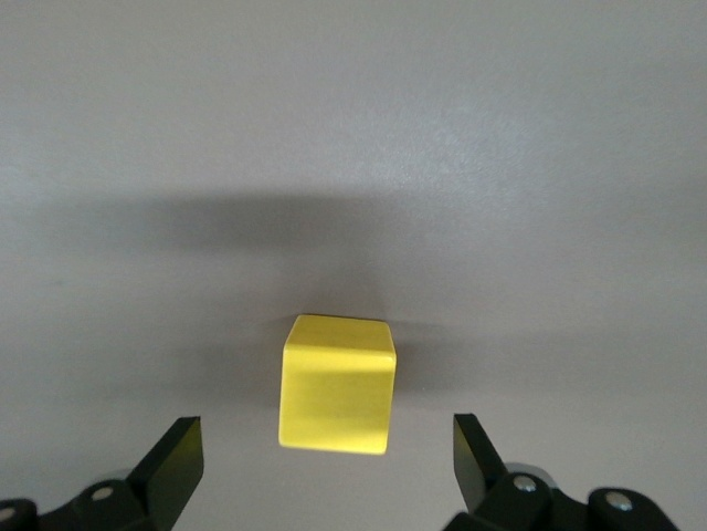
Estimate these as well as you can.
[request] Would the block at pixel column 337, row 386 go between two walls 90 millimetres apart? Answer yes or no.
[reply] yes
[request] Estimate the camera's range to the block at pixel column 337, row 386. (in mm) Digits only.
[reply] 193
